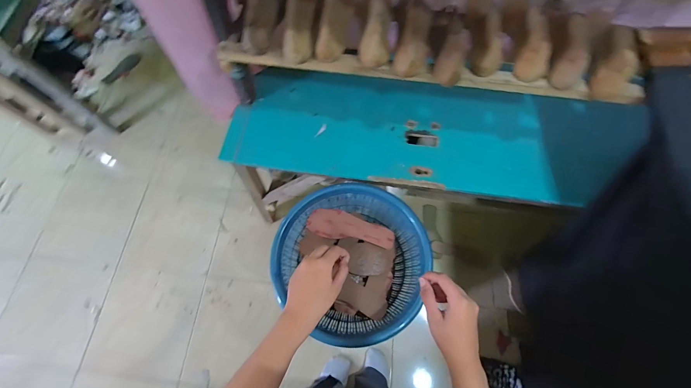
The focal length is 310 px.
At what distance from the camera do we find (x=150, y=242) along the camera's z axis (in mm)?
1427

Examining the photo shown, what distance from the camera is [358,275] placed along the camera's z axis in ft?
2.706

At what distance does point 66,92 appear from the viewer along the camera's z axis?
1502 millimetres

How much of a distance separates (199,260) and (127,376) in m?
0.480

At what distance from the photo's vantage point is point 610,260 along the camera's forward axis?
2.554ft

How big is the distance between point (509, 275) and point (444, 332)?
104.5 centimetres

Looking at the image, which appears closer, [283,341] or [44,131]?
[283,341]

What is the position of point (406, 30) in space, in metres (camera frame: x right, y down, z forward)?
(0.120, -0.325, 0.614)

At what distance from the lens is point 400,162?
0.887 metres

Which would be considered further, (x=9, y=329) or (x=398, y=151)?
(x=9, y=329)

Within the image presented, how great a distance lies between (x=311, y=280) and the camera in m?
0.426

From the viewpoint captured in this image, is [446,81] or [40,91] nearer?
[446,81]

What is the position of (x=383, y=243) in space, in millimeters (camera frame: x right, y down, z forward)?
(104, 136, 846)

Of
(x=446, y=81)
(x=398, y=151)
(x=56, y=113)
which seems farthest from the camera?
(x=56, y=113)

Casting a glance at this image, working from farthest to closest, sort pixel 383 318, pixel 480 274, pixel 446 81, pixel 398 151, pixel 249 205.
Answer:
pixel 249 205
pixel 480 274
pixel 398 151
pixel 383 318
pixel 446 81

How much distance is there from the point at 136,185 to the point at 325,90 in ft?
4.468

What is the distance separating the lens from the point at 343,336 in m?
0.734

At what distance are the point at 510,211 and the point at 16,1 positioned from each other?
203.0cm

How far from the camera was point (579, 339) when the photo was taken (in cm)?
87.6

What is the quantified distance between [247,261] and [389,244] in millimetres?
782

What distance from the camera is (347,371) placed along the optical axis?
1.173 meters

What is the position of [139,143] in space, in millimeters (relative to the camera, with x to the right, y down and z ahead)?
(-1124, -274, 1689)

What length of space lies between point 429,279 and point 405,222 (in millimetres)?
373
